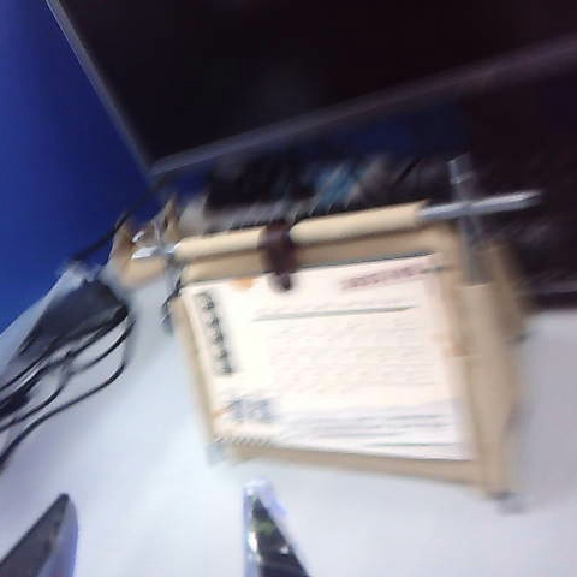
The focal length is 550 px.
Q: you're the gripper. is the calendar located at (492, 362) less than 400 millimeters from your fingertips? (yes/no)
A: yes
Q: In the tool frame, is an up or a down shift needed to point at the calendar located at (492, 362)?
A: down
